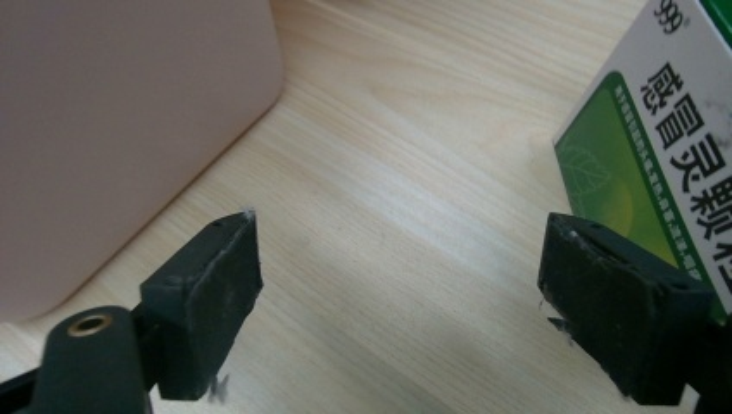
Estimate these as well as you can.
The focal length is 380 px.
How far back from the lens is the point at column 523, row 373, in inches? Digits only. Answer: 4.8
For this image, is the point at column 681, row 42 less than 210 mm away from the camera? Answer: Yes
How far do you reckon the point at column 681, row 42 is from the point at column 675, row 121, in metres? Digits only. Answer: 0.020
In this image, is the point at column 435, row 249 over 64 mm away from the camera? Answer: Yes
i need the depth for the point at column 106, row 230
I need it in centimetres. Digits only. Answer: 13.2
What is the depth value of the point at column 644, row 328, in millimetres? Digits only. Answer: 63
